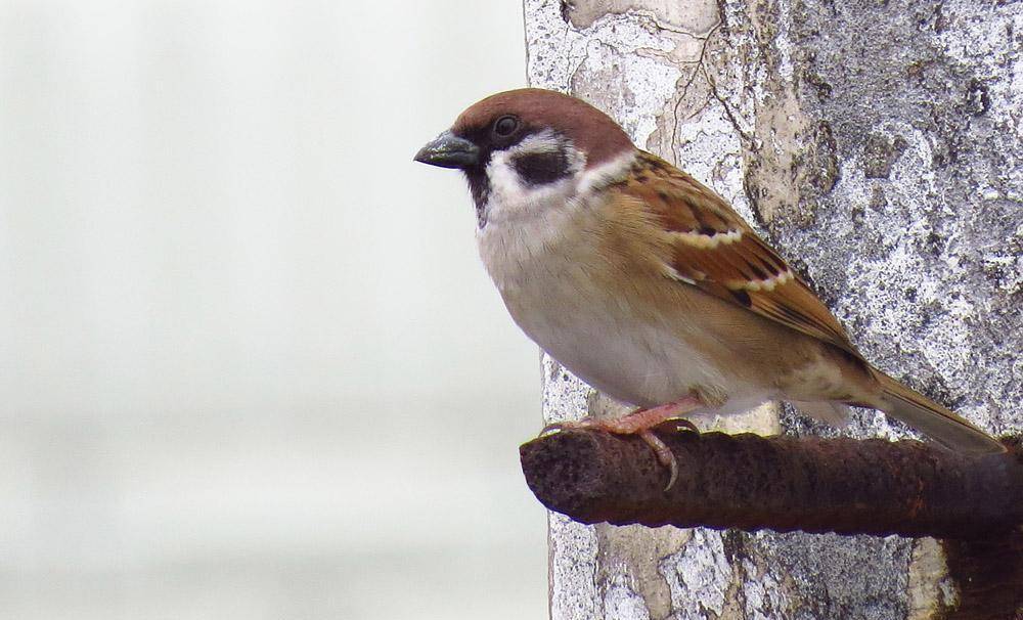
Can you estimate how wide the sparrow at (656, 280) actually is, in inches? Just about 2.4 inches.
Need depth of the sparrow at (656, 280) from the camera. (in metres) It's about 0.429 metres away.
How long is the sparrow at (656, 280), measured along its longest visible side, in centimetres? I'd put the sparrow at (656, 280) at 13.3 centimetres.
